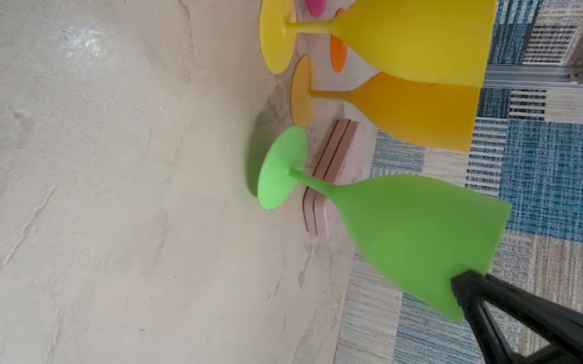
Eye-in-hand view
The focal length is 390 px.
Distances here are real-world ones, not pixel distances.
dist point (134, 337) to point (101, 156)?
Answer:
10.9 centimeters.
Please report the distance between the lens and point (62, 155).
Answer:
16.8 centimeters.
Let me check the distance from point (272, 205) to point (507, 354).
Answer:
21.0 centimeters.
For this image, determine the depth of point (507, 354).
Answer:
25.0 centimeters.
